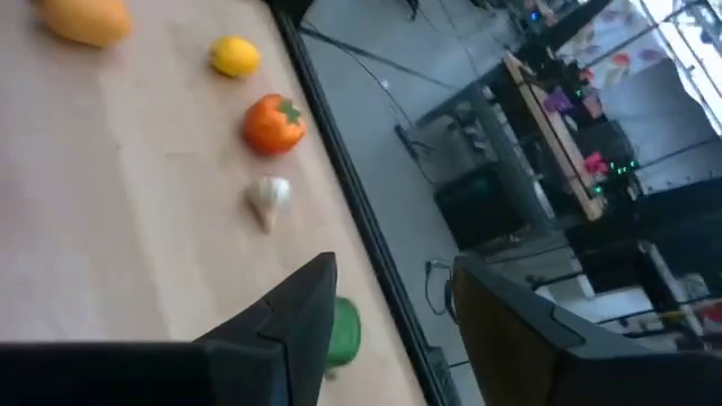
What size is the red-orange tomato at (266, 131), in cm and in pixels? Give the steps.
Physical span ≈ 7.7 cm
Edge pixels: (251, 147), (293, 106)
Span in pixels = sqrt((293 - 251)^2 + (147 - 106)^2) = 59 px
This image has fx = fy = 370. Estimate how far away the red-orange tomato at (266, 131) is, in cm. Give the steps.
Depth = focal length * physical span / span in pixels = 370 * 7.7 / 59 = 48.3 cm
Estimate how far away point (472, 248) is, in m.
2.568
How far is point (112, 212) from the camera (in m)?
0.336
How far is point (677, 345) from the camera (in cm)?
225.0
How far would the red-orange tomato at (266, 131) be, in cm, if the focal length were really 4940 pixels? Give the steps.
Depth = focal length * physical span / span in pixels = 4940 * 7.7 / 59 = 644.7 cm
